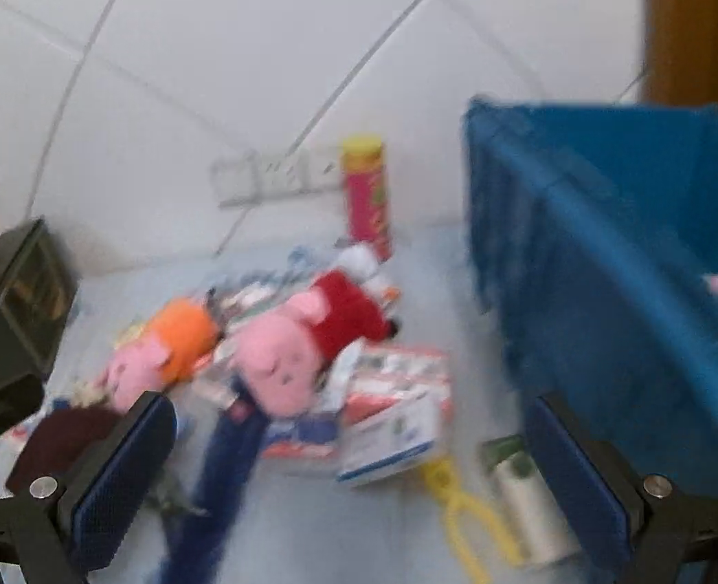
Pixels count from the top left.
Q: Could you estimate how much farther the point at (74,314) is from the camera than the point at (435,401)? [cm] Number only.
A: 29.5
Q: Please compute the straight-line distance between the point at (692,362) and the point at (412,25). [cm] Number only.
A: 63.8
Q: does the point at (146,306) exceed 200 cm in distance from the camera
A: Nope.
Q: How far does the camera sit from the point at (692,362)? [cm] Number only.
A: 14.2
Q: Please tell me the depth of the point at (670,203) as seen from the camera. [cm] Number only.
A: 50.2
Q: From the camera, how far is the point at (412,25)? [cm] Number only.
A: 58.3
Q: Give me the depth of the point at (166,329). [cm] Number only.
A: 50.9
